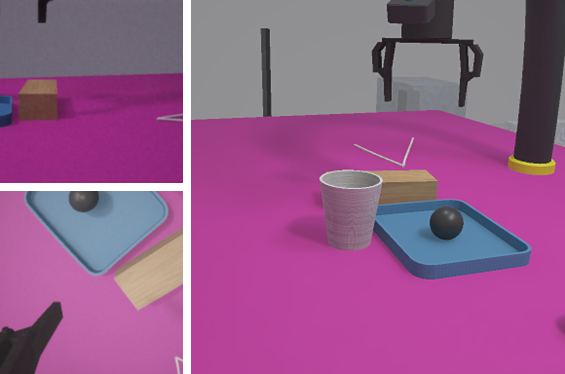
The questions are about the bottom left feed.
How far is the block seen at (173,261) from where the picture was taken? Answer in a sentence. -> The z-distance from the camera to the block seen at (173,261) is 207 mm.
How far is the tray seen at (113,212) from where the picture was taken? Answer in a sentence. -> The z-distance from the camera to the tray seen at (113,212) is 241 mm.
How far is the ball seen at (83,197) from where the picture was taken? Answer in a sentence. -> The z-distance from the camera to the ball seen at (83,197) is 205 mm.
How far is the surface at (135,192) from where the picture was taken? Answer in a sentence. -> The z-distance from the camera to the surface at (135,192) is 223 mm.
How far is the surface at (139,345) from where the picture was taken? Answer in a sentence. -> The z-distance from the camera to the surface at (139,345) is 319 mm.
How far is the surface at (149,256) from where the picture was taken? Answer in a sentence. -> The z-distance from the camera to the surface at (149,256) is 212 mm.
